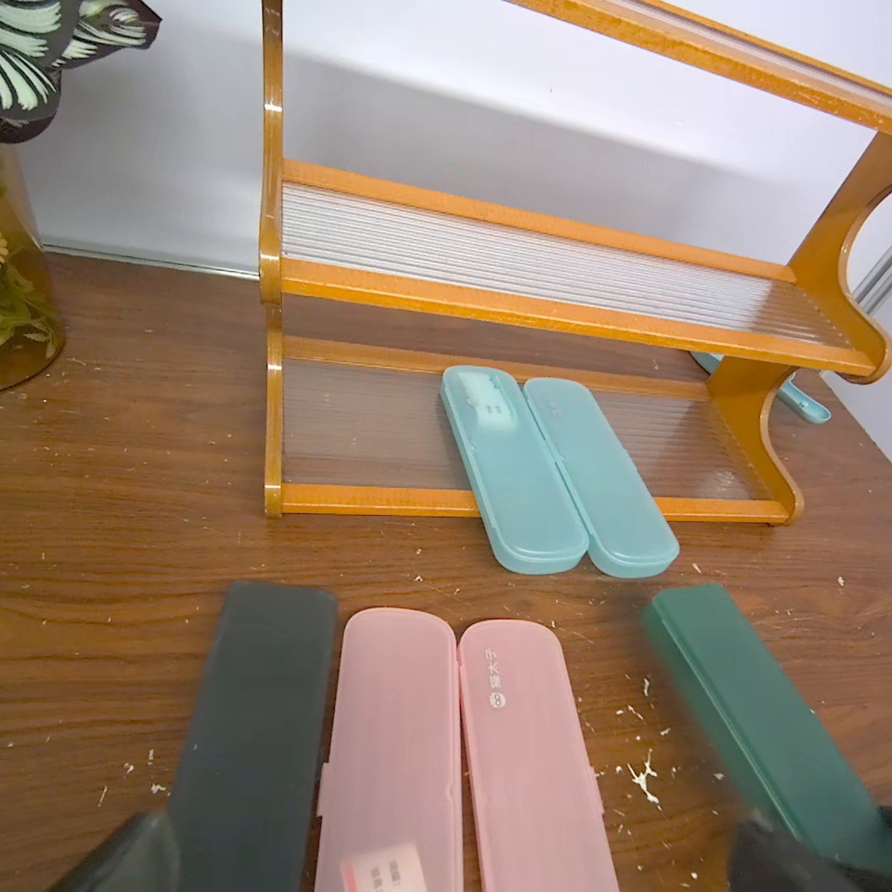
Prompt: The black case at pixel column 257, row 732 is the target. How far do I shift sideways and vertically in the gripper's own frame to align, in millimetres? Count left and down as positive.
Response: 110, 133

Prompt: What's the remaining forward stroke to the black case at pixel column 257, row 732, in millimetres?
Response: 142

